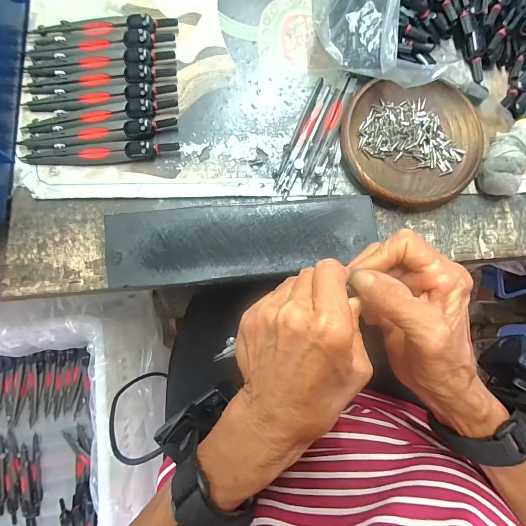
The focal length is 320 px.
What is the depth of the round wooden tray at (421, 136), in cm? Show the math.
Edge pixels: (341, 144), (484, 144)
Physical size: about 12.0 cm
Apparent size = 484 - 341 = 143 px
Depth = focal length * physical size / apparent size = 320 * 12.0 / 143 = 26.9 cm
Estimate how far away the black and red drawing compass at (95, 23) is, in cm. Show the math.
Edge pixels: (37, 27), (178, 20)
Physical size: about 12.2 cm
Apparent size = sqrt((178 - 37)^2 + (27 - 20)^2) = 141 px
Depth = focal length * physical size / apparent size = 320 * 12.2 / 141 = 27.7 cm
